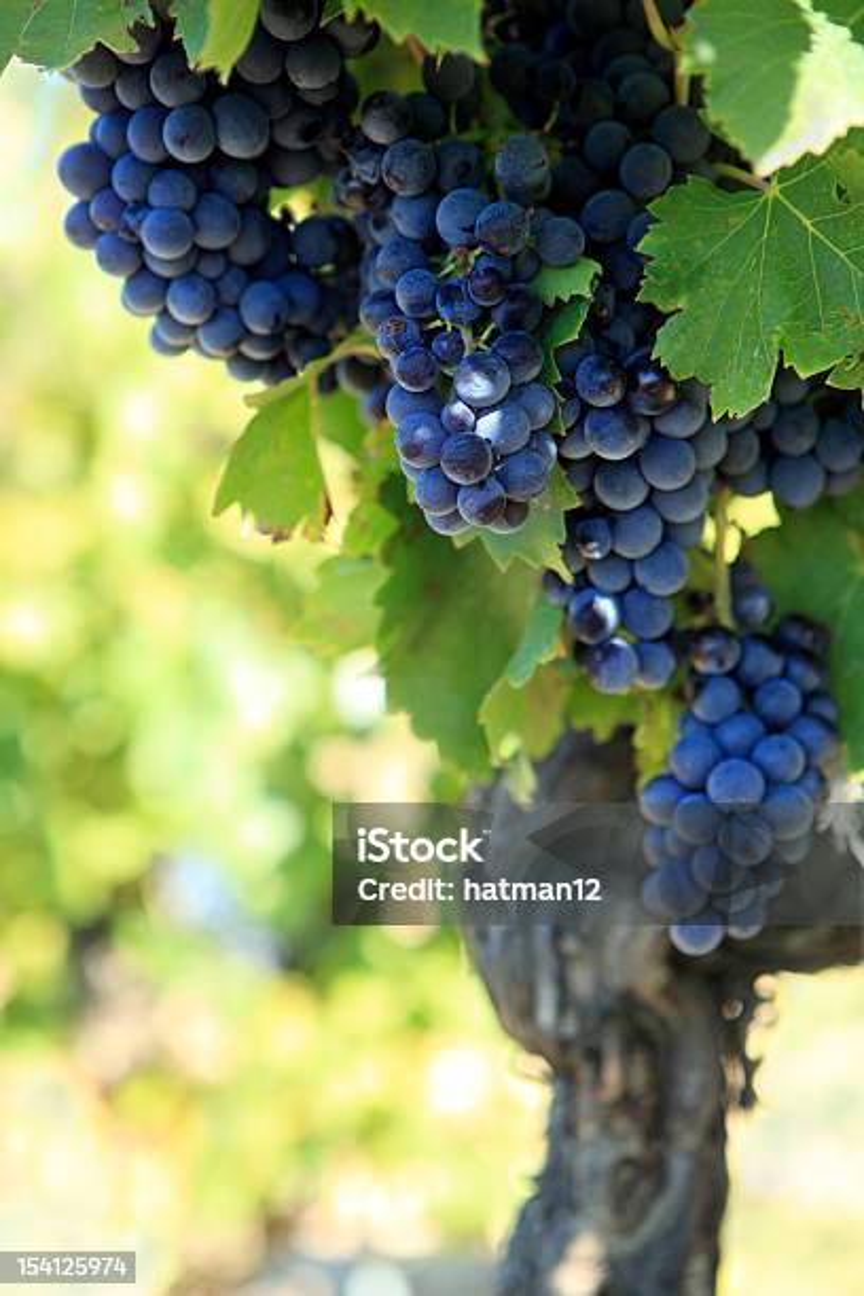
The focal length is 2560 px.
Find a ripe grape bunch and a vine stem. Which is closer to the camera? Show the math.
Ripe grape bunch: pixel (464, 316), depth ≈ 79.4 cm
Vine stem: pixel (721, 564), depth ≈ 93.1 cm
Depths: 79.4 < 93.1
Closer: ripe grape bunch
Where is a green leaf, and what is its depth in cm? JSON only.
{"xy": [447, 634], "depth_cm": 95.6}
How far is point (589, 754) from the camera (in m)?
1.100
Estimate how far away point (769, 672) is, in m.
0.919
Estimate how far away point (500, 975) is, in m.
1.119
